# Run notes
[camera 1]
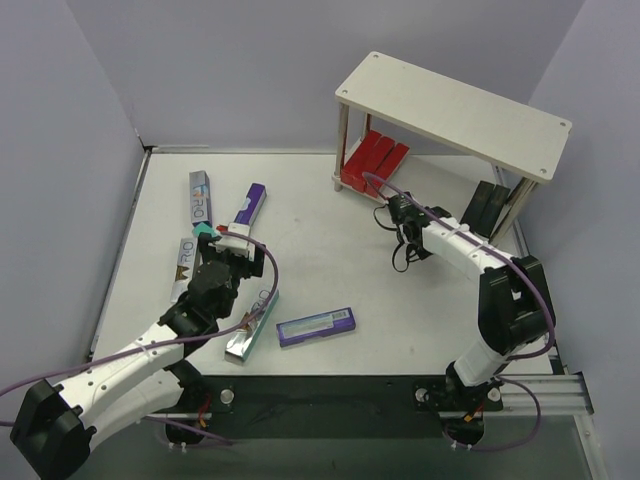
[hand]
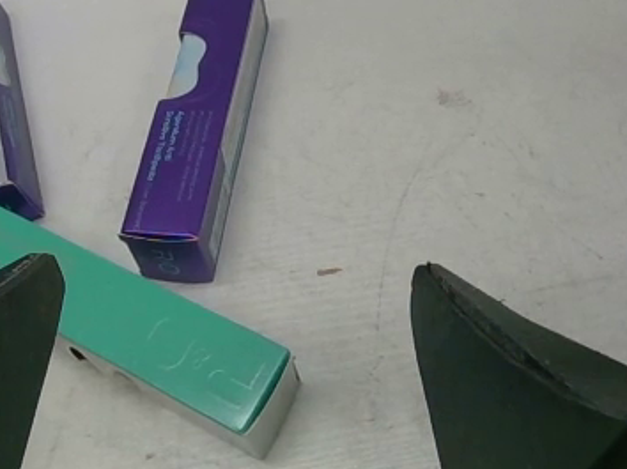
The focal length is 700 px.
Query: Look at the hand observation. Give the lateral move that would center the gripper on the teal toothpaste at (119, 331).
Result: 0.05 m left
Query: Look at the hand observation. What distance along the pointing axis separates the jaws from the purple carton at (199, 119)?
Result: 0.18 m
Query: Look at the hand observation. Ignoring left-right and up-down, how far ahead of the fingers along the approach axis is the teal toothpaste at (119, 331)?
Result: 0.06 m
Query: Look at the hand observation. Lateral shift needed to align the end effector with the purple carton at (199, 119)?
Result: 0.03 m left
